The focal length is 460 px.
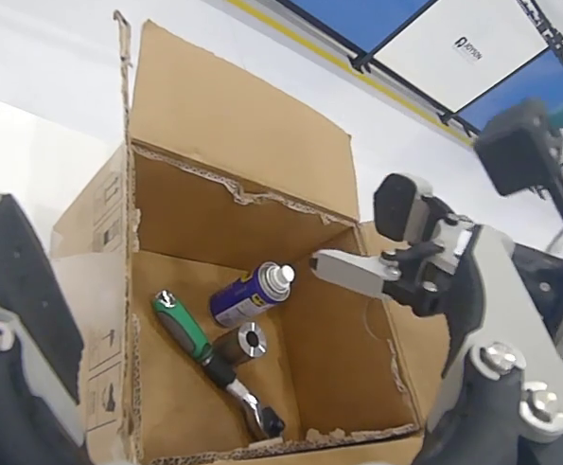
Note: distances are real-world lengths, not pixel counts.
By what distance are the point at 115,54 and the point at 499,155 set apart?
1.626 metres

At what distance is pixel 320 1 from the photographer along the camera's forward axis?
272.7 cm

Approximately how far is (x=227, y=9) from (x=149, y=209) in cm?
224.5

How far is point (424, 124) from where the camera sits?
12.274ft

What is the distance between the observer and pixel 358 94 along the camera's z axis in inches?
120.57

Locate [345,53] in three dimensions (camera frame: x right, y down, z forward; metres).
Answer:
(0.468, -1.301, 3.250)

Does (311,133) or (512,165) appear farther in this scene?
(311,133)

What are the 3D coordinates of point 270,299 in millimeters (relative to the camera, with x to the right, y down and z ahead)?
(-12, 69, 470)

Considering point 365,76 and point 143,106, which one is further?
point 365,76

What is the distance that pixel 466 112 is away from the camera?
163.52 inches

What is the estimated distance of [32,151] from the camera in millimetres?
461

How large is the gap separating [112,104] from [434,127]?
3133 millimetres

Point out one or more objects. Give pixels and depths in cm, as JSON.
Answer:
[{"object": "ratchet", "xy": [203, 351], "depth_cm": 47.0}, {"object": "can", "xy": [251, 289], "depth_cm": 46.9}, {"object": "box", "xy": [240, 123], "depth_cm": 44.1}]

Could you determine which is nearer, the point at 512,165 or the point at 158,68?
the point at 512,165

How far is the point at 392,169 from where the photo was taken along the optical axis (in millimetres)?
2822

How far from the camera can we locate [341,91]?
9.417 ft

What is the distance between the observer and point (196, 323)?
47.6 centimetres

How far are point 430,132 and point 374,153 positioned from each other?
1.241 meters
